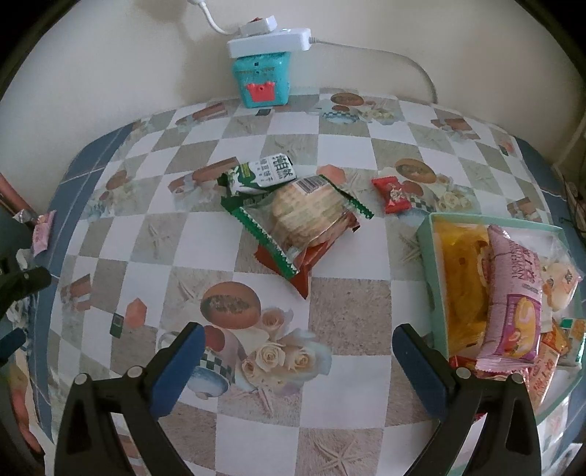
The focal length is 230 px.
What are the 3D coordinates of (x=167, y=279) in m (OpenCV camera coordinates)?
(-0.121, 0.021, 0.185)

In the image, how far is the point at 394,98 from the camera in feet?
0.92

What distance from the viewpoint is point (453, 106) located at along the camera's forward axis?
27.9cm

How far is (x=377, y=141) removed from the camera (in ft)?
0.78

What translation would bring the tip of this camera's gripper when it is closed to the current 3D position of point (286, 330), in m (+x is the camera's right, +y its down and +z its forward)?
(-0.009, 0.018, 0.034)

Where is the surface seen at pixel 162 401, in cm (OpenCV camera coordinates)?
(-4.8, 5.1, 5.7)

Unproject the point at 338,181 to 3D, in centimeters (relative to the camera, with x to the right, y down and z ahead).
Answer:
(4.2, -7.6, 21.4)

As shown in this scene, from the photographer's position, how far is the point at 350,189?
210 mm

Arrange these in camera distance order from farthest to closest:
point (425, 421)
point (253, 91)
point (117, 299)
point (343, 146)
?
1. point (253, 91)
2. point (343, 146)
3. point (117, 299)
4. point (425, 421)

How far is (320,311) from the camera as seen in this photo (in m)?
0.17

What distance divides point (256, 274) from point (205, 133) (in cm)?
23.6

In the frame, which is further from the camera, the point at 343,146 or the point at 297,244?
the point at 343,146

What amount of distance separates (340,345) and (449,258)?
0.11m

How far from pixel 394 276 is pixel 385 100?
0.29 metres

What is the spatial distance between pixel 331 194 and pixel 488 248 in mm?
132

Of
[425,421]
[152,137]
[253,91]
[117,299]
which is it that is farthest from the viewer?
[152,137]

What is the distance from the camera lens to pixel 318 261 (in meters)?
0.18

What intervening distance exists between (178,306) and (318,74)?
0.39 m

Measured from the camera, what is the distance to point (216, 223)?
20.5cm

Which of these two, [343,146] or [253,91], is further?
[253,91]

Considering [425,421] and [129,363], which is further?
[129,363]

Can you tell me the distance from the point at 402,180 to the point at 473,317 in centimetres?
15.5

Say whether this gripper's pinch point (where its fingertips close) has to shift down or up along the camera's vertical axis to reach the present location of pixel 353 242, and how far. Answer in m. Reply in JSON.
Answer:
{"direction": "up", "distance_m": 0.049}

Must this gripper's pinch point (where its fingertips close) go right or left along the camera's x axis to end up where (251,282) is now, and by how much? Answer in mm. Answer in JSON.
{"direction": "left", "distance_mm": 38}

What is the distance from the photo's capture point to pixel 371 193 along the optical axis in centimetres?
20.7

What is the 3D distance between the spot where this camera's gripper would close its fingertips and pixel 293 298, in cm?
4.4

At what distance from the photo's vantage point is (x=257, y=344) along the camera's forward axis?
0.525ft
